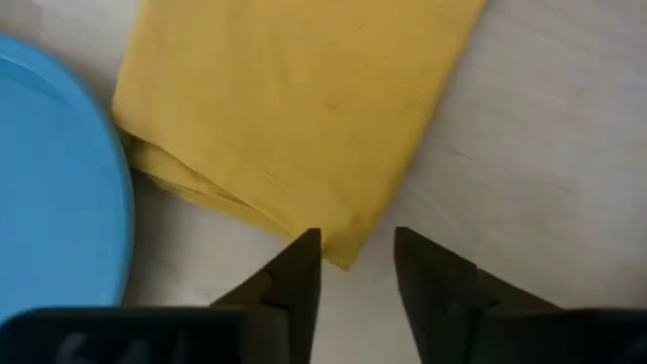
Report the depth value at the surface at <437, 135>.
I'd estimate 4.7 in.
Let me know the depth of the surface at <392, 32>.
Its depth is about 4.4 in.
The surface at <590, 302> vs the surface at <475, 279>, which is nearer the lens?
Going with the surface at <475, 279>.
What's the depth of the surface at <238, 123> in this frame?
Close to 5.1 in.
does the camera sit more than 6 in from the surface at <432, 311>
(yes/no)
No.
